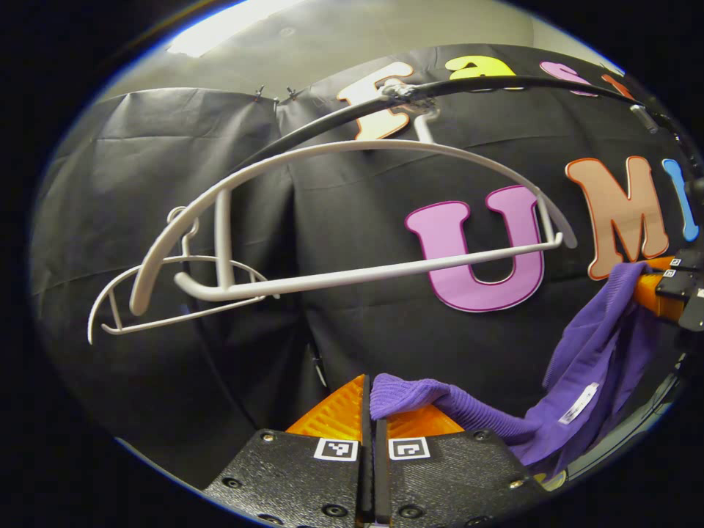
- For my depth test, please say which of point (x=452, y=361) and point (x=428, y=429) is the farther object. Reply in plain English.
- I think point (x=452, y=361).
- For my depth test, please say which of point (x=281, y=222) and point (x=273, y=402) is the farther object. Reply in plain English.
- I think point (x=281, y=222).
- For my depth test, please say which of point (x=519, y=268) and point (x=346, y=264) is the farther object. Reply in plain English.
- I think point (x=346, y=264).
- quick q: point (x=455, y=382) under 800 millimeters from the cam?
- Yep.
